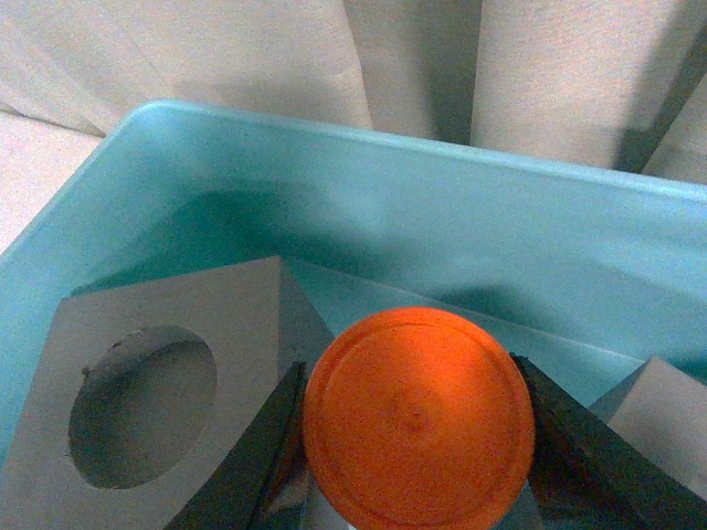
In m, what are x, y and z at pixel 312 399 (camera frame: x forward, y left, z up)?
(0.087, 0.008, -0.026)

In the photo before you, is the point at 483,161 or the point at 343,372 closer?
the point at 343,372

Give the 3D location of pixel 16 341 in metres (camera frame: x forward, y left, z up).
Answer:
(0.168, 0.130, -0.028)

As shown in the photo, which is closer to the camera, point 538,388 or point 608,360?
point 538,388

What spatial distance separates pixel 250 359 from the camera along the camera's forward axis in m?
0.138

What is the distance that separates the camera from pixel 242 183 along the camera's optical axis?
21.6cm

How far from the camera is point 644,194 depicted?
0.124 m

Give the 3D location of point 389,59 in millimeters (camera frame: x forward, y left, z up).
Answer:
(173, -14, 83)

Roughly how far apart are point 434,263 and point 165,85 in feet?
0.552

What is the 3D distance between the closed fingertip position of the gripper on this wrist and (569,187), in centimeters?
8.1

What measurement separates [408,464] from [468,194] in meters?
0.099

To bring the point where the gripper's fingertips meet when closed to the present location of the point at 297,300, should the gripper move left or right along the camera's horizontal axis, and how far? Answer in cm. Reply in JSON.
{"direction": "left", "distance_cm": 2.9}

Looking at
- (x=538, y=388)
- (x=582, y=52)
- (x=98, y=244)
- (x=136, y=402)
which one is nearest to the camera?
(x=538, y=388)

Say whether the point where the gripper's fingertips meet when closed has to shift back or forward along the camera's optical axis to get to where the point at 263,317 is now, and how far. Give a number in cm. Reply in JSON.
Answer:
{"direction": "forward", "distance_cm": 4.5}

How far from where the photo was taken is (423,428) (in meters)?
0.085

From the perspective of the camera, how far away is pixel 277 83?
0.191m

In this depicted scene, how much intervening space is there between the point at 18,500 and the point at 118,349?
0.051 metres

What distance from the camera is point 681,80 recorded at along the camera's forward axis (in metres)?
0.129

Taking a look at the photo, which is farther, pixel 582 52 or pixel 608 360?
pixel 608 360

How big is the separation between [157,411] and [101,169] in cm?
10.7

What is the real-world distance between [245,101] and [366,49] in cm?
6.8

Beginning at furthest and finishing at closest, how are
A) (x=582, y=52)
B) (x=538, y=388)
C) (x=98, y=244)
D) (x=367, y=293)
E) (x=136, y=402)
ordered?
(x=367, y=293) > (x=98, y=244) > (x=136, y=402) > (x=582, y=52) > (x=538, y=388)

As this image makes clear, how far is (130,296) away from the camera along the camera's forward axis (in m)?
0.163

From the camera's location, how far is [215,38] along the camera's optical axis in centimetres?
18.1

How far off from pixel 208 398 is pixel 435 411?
0.278ft

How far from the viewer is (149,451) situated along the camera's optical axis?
135 millimetres

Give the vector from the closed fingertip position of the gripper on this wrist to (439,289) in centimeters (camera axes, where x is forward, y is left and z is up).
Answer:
(11.6, -3.4, 1.3)
